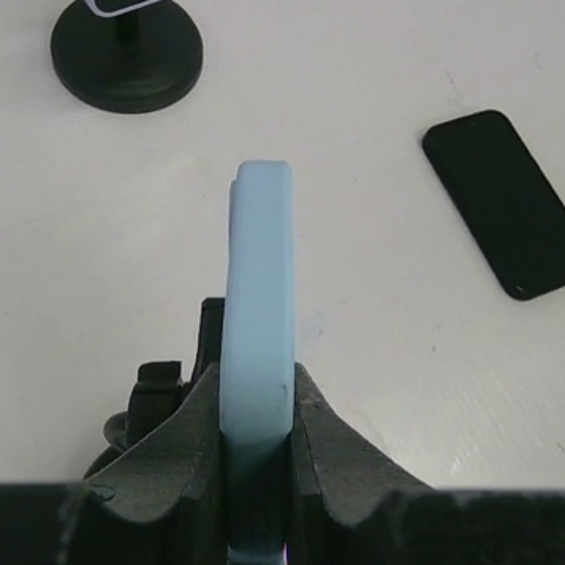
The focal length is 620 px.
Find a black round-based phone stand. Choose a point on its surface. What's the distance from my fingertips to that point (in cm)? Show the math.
Where the fingertips would meet: at (258, 376), depth ≈ 14.9 cm
Black round-based phone stand: at (132, 64), depth ≈ 45.0 cm
Forward = object depth - fingertip depth = 45.0 - 14.9 = 30.1 cm
Right of the fingertips ≈ -9.5 cm
Down from the fingertips ≈ -19.2 cm
Straight-line distance = sqrt(forward^2 + right^2 + down^2) = sqrt(30.1^2 + (-9.5)^2 + (-19.2)^2) = 36.9 cm
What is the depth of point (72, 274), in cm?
39.9
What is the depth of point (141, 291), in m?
0.401
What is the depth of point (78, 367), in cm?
37.6
